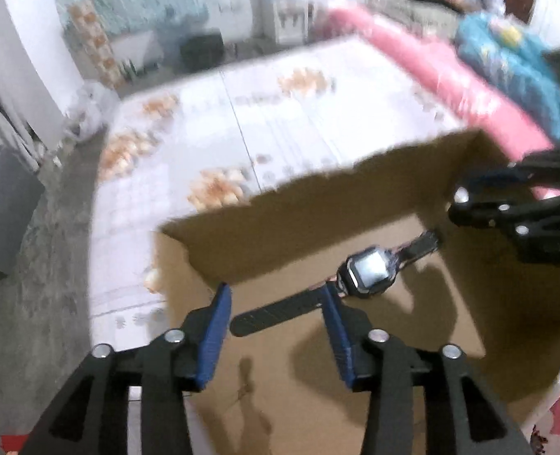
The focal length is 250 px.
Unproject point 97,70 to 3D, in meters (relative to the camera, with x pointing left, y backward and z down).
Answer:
(1.239, -1.135, -1.073)

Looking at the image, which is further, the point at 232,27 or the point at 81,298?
the point at 232,27

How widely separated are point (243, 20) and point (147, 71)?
31.95 inches

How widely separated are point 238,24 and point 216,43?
1.416 feet

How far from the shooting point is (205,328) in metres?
0.08

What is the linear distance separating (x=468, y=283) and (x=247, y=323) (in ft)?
0.78

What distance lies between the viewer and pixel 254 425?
0.17 metres

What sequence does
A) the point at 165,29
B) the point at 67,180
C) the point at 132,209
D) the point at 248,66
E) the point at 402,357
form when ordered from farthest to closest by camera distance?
the point at 165,29
the point at 67,180
the point at 248,66
the point at 132,209
the point at 402,357

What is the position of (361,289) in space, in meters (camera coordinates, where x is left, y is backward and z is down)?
(-0.068, -0.200, 0.052)

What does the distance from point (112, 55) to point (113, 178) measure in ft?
5.37

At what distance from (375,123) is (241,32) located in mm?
1807

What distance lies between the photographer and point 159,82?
132.0 cm

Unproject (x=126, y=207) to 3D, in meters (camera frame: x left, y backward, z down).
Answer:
(0.199, -0.285, -0.026)

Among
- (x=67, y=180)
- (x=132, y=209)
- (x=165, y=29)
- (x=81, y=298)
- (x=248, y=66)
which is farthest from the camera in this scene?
(x=165, y=29)

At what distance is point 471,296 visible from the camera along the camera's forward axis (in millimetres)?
212

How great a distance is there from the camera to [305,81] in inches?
15.99

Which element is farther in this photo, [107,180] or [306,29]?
[306,29]

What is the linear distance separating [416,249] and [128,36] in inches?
80.02

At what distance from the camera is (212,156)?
0.32 m

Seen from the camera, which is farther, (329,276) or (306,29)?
(306,29)

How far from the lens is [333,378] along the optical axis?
190 mm

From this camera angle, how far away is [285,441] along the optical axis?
163mm

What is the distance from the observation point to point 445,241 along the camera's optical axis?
24.2 centimetres
